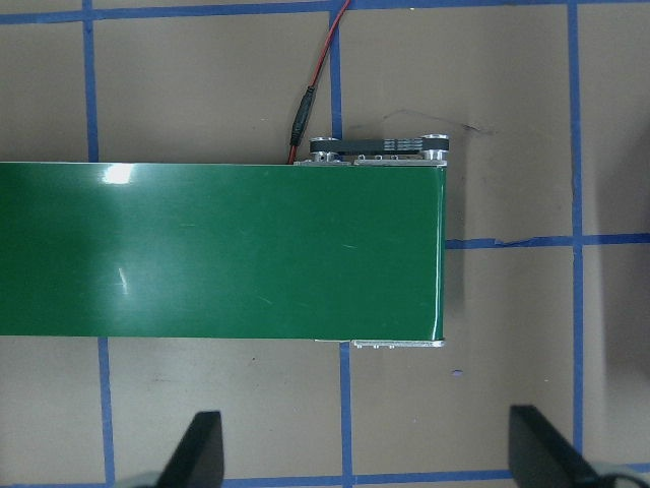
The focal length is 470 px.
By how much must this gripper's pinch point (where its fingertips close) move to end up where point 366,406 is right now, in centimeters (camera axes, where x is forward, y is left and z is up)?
(32.4, -2.5, -11.0)

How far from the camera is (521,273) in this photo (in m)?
0.479

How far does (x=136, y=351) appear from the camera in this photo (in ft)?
1.567

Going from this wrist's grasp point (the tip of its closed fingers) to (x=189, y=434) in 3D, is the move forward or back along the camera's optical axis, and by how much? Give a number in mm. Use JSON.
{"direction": "back", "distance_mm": 31}

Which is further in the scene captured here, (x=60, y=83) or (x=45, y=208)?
(x=60, y=83)

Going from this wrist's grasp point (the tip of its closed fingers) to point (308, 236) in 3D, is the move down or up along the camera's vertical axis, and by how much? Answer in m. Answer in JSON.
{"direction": "up", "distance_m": 0.064}

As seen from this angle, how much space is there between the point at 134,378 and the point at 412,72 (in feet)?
1.371

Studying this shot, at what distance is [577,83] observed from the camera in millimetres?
468

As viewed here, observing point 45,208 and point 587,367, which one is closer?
point 45,208

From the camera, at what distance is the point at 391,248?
40.7cm

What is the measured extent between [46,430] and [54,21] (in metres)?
0.413

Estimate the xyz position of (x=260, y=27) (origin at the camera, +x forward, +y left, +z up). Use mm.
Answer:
(463, 70, 210)

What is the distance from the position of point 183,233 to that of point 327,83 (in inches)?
8.00

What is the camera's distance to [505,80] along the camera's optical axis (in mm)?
468

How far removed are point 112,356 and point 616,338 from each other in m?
0.519

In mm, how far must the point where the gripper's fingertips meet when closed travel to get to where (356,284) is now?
250

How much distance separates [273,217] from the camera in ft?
1.332

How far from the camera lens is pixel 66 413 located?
1.574 ft

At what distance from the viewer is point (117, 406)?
48.1 cm

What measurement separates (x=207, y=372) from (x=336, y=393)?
0.134m

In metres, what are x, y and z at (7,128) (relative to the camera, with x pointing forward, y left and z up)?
(0.464, 0.322, 0.112)

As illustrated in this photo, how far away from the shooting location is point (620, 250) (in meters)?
0.479

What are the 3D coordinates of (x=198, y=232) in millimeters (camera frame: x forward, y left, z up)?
(407, 115, 8)

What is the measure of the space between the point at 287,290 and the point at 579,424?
1.120 ft

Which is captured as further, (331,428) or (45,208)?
(331,428)
